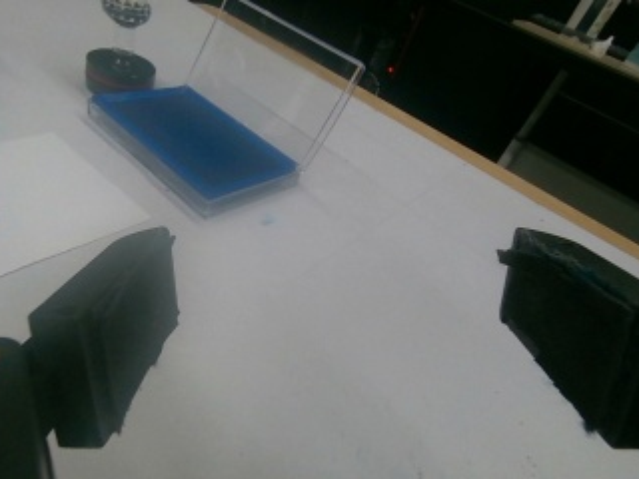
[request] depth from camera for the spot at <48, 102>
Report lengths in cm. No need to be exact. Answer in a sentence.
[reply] The spot at <48, 102> lies at roughly 31 cm from the camera.
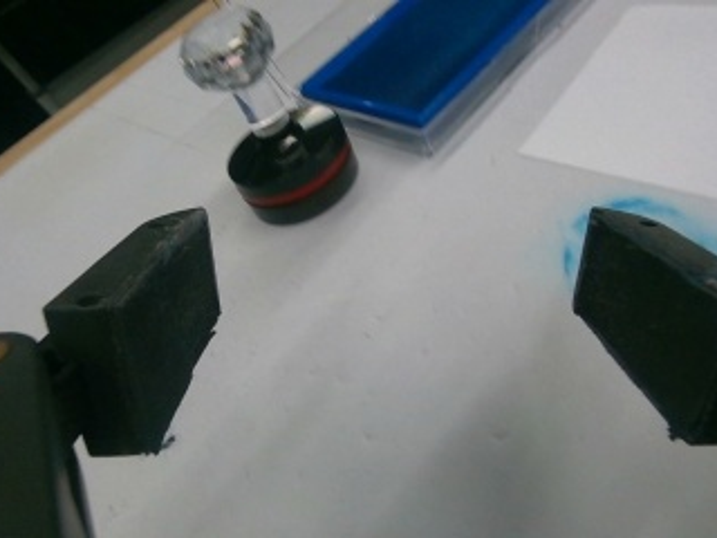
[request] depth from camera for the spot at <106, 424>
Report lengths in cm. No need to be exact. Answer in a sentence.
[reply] The spot at <106, 424> lies at roughly 7 cm from the camera.
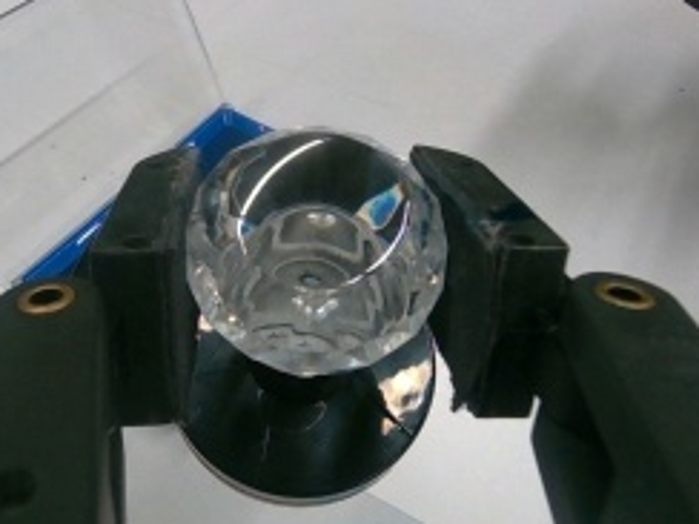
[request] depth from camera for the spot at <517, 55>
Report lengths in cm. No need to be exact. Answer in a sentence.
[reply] The spot at <517, 55> lies at roughly 38 cm from the camera.
